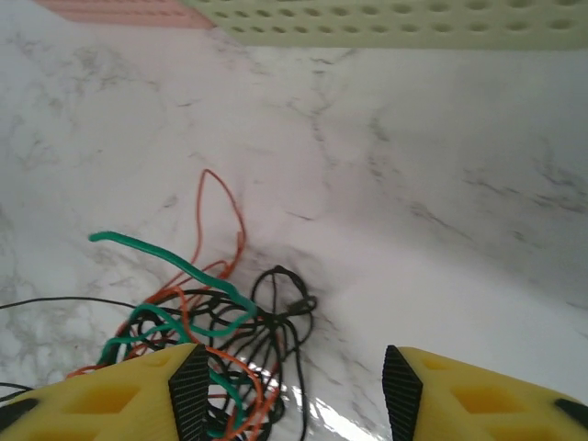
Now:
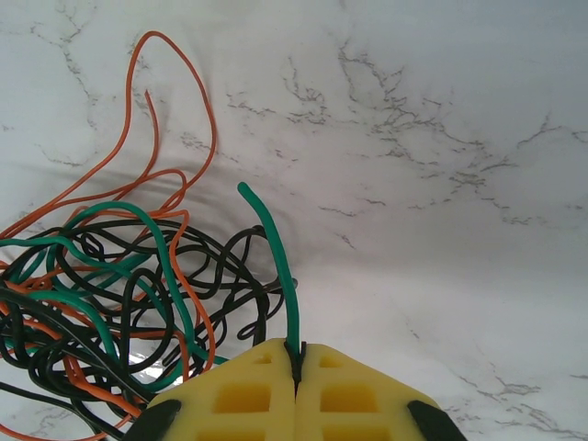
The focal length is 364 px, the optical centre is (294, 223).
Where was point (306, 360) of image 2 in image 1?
on the gripper
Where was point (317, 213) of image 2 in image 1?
[561, 308]
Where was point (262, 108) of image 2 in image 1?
[504, 188]
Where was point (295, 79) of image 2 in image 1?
[548, 161]
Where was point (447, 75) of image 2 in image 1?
out of view
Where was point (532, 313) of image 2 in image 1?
out of view
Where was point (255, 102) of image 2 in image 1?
[497, 181]
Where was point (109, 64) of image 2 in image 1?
[351, 135]
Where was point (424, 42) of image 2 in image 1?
out of view
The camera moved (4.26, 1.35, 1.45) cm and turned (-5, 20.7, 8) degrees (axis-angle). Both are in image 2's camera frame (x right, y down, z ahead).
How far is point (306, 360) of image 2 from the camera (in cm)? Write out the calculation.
Same point in image 1: it moves with the camera, so can't triangulate
Estimated depth ≈ 7.9 cm
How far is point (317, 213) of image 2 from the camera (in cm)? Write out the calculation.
Same point in image 1: (561, 308)
Lens distortion: small
Corrected for the turn = (561, 308) rotated by (5, -20.7, -8) degrees = (399, 241)
Parallax in x = 399 − 317 = 82 px
Pixels from centre = 399 − 294 = 105 px
Depth = (focal length × move right − pixels from centre × move ahead) ÷ parallax = (364 × 4.26 − 105 × 1.45) ÷ 82 = (1550.64 − 152.25) ÷ 82 = 1398.39 ÷ 82 = 17.1 cm
